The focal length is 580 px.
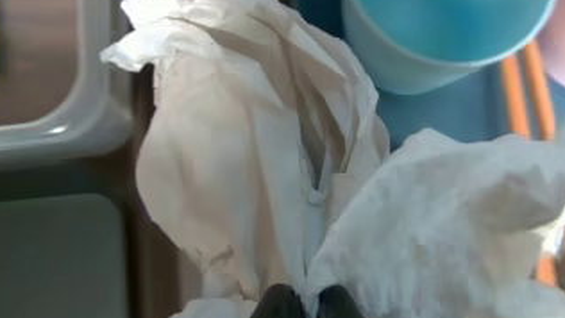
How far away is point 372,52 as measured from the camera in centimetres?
21.5

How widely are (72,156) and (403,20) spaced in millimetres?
161

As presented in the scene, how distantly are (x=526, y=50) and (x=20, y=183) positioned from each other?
0.755 ft

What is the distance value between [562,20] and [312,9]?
0.105m

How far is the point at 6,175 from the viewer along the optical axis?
0.261m

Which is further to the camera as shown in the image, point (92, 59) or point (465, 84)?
point (465, 84)

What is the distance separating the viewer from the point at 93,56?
181mm

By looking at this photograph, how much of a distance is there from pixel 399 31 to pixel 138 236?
0.501ft

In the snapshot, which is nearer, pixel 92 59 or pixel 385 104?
pixel 92 59

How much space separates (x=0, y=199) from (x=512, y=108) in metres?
0.228

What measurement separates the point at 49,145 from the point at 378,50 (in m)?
0.116

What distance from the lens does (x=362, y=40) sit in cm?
21.4

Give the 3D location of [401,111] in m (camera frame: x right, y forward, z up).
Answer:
(0.057, 0.275, 0.023)

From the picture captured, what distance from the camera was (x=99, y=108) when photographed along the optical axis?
0.595 ft

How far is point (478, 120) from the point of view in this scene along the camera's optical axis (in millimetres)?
275

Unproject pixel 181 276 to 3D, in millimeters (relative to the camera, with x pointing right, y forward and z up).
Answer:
(-45, 267, -52)

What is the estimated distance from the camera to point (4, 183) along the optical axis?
26.4cm

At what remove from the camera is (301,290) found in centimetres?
10.1

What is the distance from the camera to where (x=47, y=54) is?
11.04 inches

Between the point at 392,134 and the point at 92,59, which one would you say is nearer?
the point at 92,59

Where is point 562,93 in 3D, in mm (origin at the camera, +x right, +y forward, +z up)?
(136, 275, 32)
